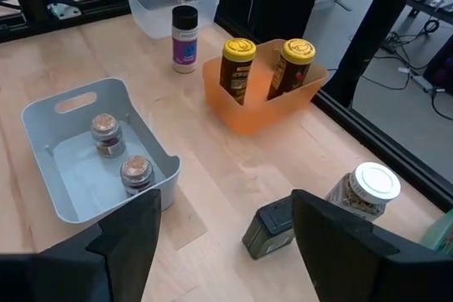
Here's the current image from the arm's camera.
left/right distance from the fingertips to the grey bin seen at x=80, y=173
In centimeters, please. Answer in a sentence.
The lateral offset of the grey bin seen at x=80, y=173 from the gripper fingertips is 18.0 cm left.
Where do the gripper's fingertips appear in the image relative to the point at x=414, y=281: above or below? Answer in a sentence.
In the image, the gripper's fingertips are above the point at x=414, y=281.
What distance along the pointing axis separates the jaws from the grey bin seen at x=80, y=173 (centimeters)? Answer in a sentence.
Moving straight along its axis, the tool tip reaches the level of the grey bin seen at x=80, y=173 after 24.9 cm.
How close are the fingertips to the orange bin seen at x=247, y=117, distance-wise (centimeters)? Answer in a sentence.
The distance from the fingertips to the orange bin seen at x=247, y=117 is 31.0 cm.
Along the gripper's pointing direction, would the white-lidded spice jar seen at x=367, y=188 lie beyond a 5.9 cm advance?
Yes
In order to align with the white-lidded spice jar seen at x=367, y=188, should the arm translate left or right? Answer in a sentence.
Measured against the claw, the white-lidded spice jar seen at x=367, y=188 lies right.
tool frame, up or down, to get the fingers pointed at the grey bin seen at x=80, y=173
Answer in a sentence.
In the gripper frame, the vertical direction toward the grey bin seen at x=80, y=173 is down.
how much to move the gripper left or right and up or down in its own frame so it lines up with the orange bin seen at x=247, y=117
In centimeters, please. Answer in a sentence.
In the end effector's frame, pointing the fingers straight at the orange bin seen at x=247, y=117 calls for a shift of 6.0 cm right and 3.9 cm down.
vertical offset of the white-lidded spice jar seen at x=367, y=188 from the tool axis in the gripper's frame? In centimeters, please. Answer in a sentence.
The up/down offset of the white-lidded spice jar seen at x=367, y=188 from the tool axis, in gripper coordinates, is 7.2 cm down.
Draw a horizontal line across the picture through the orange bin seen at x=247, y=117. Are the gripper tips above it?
No.
